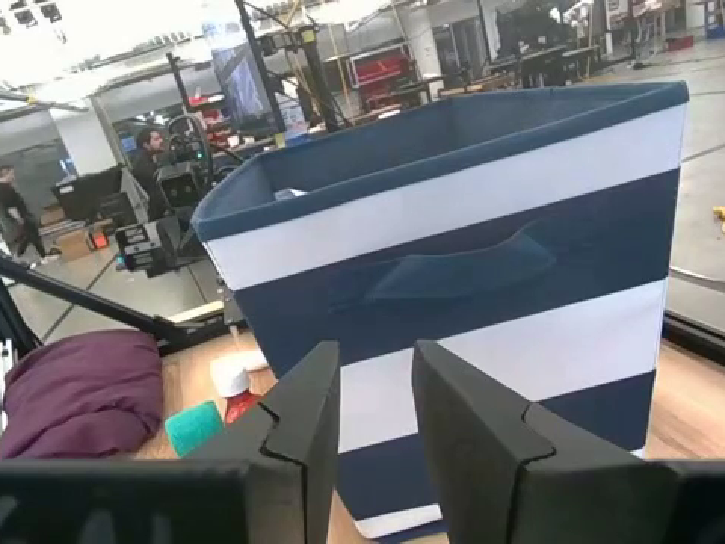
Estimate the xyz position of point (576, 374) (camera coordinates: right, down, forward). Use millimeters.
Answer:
(128, 61, 302)

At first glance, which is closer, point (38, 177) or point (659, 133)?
point (659, 133)

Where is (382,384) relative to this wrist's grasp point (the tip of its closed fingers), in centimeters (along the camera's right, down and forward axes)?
(0.8, 4.6, 17.6)

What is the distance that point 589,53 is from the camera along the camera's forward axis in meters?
4.797

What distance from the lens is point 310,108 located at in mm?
1686

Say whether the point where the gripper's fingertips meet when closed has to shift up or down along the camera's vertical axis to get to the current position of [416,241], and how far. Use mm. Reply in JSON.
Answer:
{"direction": "up", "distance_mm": 35}

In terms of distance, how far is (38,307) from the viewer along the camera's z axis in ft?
2.425

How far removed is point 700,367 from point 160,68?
5026 mm

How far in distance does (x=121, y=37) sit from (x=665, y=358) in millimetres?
5144

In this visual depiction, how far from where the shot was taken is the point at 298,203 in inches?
9.30

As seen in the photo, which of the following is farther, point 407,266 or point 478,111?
point 478,111

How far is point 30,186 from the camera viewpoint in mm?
4623

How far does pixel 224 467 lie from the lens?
0.035 meters

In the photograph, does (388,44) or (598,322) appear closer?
(598,322)

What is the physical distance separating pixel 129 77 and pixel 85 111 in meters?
0.555

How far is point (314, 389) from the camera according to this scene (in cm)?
8.0

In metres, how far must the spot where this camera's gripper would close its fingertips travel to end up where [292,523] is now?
0.060

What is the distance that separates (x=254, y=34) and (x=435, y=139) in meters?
0.701

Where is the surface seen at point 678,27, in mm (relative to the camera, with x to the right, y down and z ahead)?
(2989, -2314, 4842)

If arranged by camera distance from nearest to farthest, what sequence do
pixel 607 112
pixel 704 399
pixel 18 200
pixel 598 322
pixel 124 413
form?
pixel 607 112 < pixel 598 322 < pixel 704 399 < pixel 124 413 < pixel 18 200

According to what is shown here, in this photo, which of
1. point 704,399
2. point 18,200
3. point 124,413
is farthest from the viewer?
point 18,200

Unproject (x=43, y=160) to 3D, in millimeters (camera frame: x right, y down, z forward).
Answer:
(-3149, -1095, 4613)

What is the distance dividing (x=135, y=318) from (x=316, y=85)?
120.0 cm

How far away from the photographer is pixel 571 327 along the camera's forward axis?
28.7 cm

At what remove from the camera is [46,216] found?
471.7 cm

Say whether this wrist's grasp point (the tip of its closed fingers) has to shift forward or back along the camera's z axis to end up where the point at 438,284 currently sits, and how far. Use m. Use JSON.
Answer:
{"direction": "forward", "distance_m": 0.154}

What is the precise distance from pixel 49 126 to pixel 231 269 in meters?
5.416
